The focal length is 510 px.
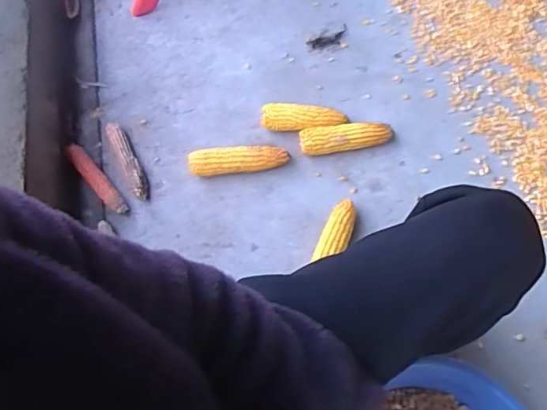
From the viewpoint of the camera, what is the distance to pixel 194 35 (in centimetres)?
128.1

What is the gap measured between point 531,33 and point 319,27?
0.514 m

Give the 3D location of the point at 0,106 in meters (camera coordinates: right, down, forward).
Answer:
(-0.504, -0.182, 0.953)

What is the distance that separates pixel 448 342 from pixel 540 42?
1.005 meters

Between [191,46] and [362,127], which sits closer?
[362,127]

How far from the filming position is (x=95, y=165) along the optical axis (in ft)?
3.569

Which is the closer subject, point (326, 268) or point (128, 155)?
point (326, 268)

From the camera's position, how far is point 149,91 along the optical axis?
1197 mm

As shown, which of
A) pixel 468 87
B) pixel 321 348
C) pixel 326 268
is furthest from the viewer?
pixel 468 87

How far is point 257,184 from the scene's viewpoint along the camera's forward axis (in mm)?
1069

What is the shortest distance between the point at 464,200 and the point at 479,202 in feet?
0.043

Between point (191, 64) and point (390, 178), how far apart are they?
555mm

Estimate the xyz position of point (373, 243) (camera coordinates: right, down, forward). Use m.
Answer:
(0.104, 0.040, 0.531)

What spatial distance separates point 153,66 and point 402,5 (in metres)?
0.647

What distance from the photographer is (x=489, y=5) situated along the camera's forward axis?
1287mm

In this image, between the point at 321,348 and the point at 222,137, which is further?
the point at 222,137

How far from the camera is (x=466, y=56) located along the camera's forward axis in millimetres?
1216

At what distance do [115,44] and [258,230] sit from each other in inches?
25.10

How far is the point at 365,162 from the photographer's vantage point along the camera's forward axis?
3.597 feet

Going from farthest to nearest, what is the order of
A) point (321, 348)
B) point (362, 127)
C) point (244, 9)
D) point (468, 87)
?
1. point (244, 9)
2. point (468, 87)
3. point (362, 127)
4. point (321, 348)

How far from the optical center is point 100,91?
120.0 centimetres

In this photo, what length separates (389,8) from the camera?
51.27 inches

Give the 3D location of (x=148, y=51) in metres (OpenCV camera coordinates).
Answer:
(-0.307, -0.379, 1.269)
